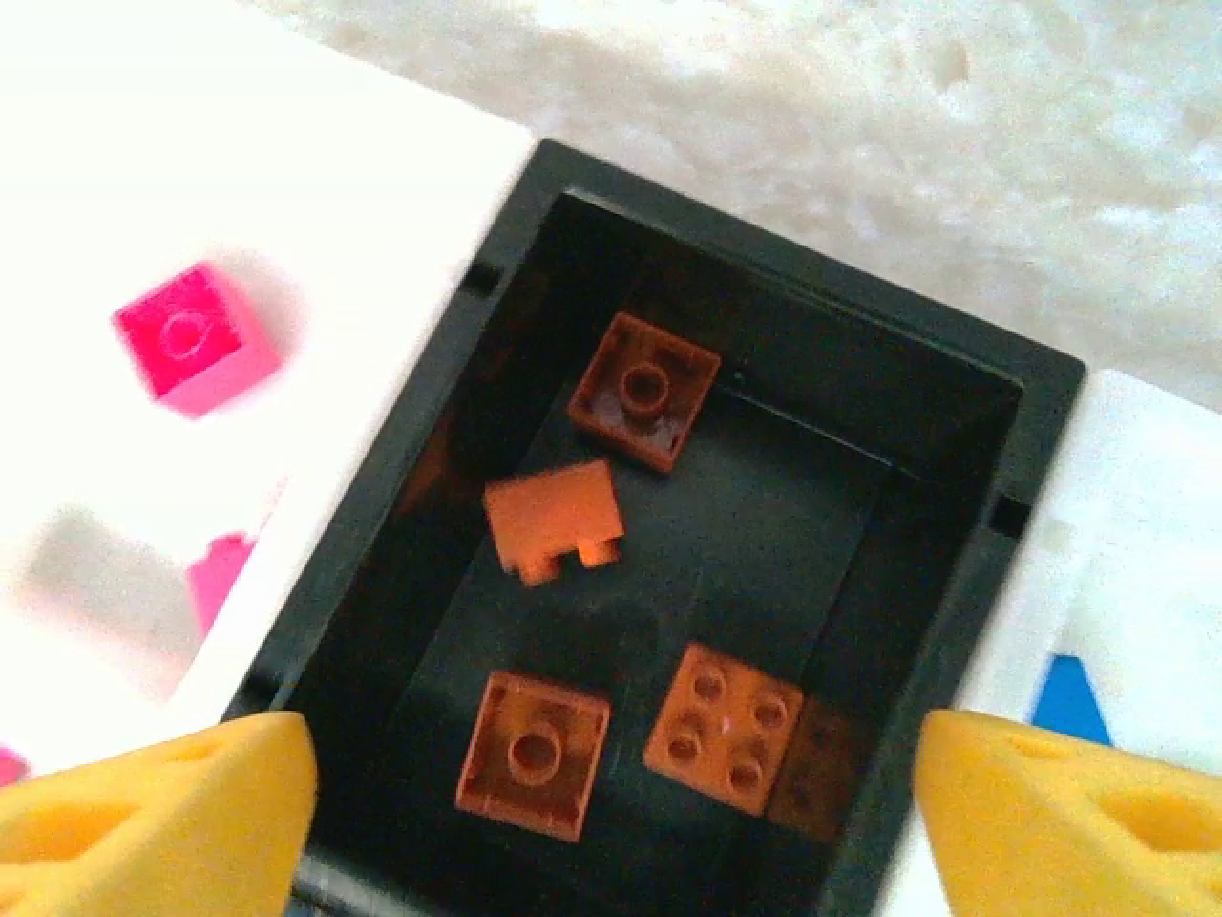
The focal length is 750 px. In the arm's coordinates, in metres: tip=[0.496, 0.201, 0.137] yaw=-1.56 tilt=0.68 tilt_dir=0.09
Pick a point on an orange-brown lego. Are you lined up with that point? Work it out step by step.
Orange-brown lego: at (537, 740)
Going straight down, the gripper lands at: (642, 691)
Gap right in the image ≈ -0.026 m
Gap up in the image ≈ -0.011 m
Image right, in the arm's axes = (cos(yaw), sin(yaw)) = (cos(-1.56), sin(-1.56)) = (0.011, -1.000)
Image up, in the arm's axes = (-sin(yaw), cos(yaw)) = (1.000, 0.011)
Move = gap right * image right + gap up * image up = -0.026 * (0.011, -1.000) + (-0.011) * (1.000, 0.011) = (-0.011, 0.026) m
Goal = tip + move = (0.496, 0.201) + (-0.011, 0.026) = (0.485, 0.227) m
Distance to move = sqrt((-0.011)^2 + 0.026^2) = 0.028 m
Lined up (within 0.02 m)? 0.028 >= 0.02, so no
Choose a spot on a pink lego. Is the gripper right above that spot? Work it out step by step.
Pink lego: at (197, 342)
Going straight down, the gripper lands at: (642, 691)
Gap right in the image ≈ -0.124 m
Gap up in the image ≈ 0.096 m
Image right, in the arm's axes = (cos(yaw), sin(yaw)) = (cos(-1.56), sin(-1.56)) = (0.011, -1.000)
Image up, in the arm's axes = (-sin(yaw), cos(yaw)) = (1.000, 0.011)
Move = gap right * image right + gap up * image up = -0.124 * (0.011, -1.000) + 0.096 * (1.000, 0.011) = (0.095, 0.125) m
Goal = tip + move = (0.496, 0.201) + (0.095, 0.125) = (0.591, 0.326) m
Distance to move = sqrt(0.095^2 + 0.125^2) = 0.157 m
Lined up (within 0.02 m)? 0.157 >= 0.02, so no
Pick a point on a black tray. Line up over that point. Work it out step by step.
Black tray: at (829, 533)
Going straight down, the gripper lands at: (642, 691)
Gap right in the image ≈ 0.054 m
Gap up in the image ≈ 0.042 m
Image right, in the arm's axes = (cos(yaw), sin(yaw)) = (cos(-1.56), sin(-1.56)) = (0.011, -1.000)
Image up, in the arm's axes = (-sin(yaw), cos(yaw)) = (1.000, 0.011)
Move = gap right * image right + gap up * image up = 0.054 * (0.011, -1.000) + 0.042 * (1.000, 0.011) = (0.043, -0.054) m
Goal = tip + move = (0.496, 0.201) + (0.043, -0.054) = (0.539, 0.147) m
Distance to move = sqrt(0.043^2 + (-0.054)^2) = 0.069 m
Lined up to begin with (within 0.02 m)? 0.069 >= 0.02, so no
